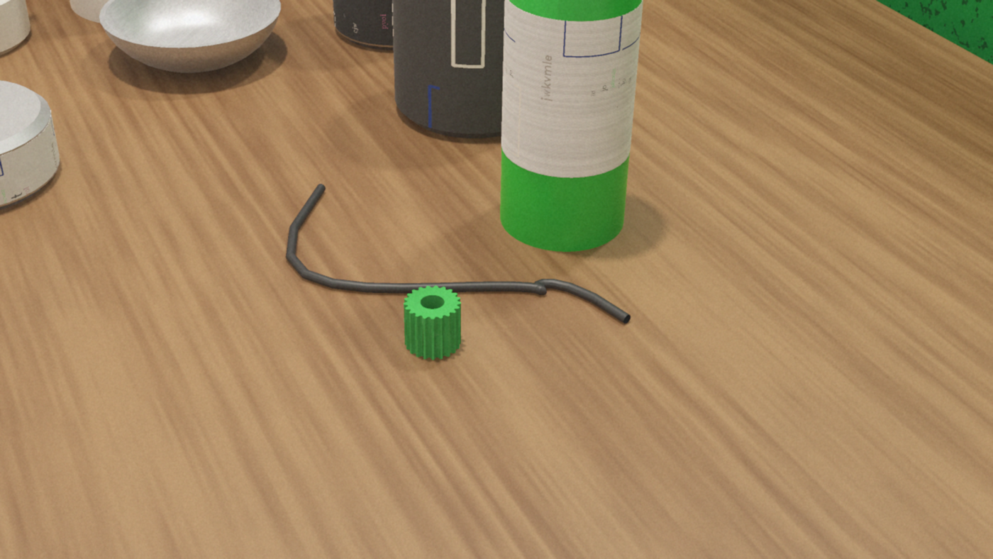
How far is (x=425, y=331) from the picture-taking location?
544mm

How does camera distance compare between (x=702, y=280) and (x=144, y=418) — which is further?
(x=702, y=280)

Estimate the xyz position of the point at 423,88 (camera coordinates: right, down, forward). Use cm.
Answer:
(-3.8, -10.0, 69.4)

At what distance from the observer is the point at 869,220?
0.648 meters

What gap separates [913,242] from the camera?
632 millimetres

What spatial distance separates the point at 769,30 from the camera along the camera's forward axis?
0.830 m

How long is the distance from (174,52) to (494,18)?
0.187 m

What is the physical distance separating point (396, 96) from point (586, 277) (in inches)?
7.10

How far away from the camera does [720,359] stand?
0.555 meters

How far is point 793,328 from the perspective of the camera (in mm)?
574

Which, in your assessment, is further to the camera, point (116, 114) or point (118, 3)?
point (118, 3)

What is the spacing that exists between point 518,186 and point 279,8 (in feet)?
0.791

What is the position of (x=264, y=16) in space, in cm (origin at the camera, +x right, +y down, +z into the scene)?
(-13.8, -15.6, 79.2)

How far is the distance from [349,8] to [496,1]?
6.11 inches

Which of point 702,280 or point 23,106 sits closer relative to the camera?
point 702,280

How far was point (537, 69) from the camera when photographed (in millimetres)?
572

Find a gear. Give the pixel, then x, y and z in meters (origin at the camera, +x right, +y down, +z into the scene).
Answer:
(432, 322), at (-0.026, 0.017, 0.540)

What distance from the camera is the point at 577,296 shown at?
589 mm
